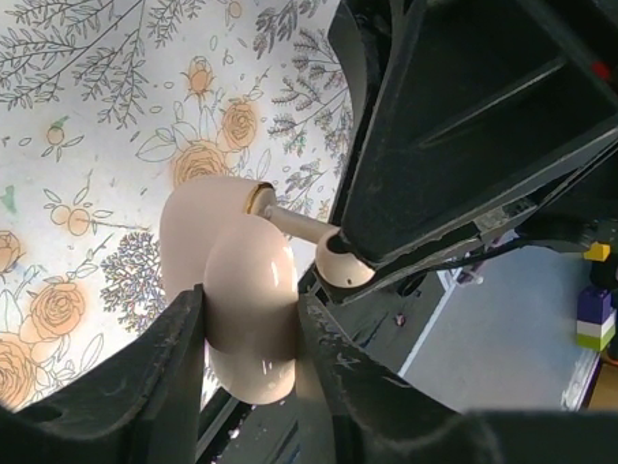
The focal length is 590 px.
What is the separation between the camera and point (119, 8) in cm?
27.7

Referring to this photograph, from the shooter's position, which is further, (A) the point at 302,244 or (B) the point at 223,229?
(A) the point at 302,244

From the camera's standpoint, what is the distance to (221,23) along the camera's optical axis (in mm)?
326

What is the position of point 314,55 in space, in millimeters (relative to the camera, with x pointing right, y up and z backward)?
(3, 116, -386)

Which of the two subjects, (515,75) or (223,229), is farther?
(515,75)

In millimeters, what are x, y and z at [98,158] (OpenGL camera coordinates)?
(-102, 36, -277)

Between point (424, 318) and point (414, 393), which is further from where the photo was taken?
point (424, 318)

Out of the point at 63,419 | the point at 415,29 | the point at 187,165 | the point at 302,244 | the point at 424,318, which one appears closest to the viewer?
the point at 63,419

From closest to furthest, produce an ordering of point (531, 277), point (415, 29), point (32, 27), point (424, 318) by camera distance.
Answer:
point (415, 29) → point (32, 27) → point (424, 318) → point (531, 277)

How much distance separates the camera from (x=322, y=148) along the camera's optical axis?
1.321 ft

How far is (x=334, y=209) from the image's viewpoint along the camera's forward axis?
16.5 centimetres

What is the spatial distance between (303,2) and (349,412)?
0.343m

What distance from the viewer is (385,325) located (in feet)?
1.567

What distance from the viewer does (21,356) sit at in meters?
0.258

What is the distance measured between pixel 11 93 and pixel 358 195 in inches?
7.05

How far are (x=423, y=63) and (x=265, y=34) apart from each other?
20.9 cm

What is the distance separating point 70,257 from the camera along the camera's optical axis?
271 mm

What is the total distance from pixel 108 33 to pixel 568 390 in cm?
80.7

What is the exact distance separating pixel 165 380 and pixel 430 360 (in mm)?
485

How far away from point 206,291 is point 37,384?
176 millimetres

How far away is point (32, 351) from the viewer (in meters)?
0.261

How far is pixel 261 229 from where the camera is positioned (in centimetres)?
13.4

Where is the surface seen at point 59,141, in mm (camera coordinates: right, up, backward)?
(-115, 42, -261)
